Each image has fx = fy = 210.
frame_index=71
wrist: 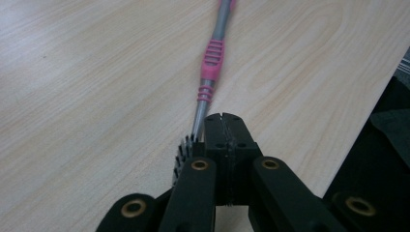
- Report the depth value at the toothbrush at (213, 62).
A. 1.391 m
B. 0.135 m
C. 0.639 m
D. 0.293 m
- B
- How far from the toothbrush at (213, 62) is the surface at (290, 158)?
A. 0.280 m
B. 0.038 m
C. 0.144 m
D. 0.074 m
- D
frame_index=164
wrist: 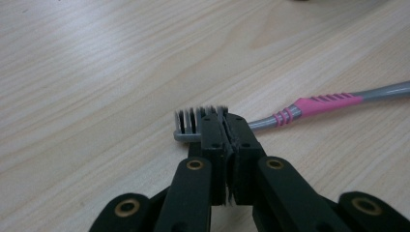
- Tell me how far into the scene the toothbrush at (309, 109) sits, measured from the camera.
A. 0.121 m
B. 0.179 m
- A
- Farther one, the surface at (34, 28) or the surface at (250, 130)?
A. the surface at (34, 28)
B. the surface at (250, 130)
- A
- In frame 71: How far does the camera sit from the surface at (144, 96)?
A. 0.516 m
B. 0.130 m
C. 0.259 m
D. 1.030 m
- B
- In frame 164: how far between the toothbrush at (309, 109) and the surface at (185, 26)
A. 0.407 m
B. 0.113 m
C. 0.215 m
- B
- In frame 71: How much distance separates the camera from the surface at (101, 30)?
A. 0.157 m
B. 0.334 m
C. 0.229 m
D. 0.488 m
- A
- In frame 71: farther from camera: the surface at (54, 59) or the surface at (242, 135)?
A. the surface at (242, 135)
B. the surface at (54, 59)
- B
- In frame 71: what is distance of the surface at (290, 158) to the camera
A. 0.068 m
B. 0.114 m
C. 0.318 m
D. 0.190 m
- B
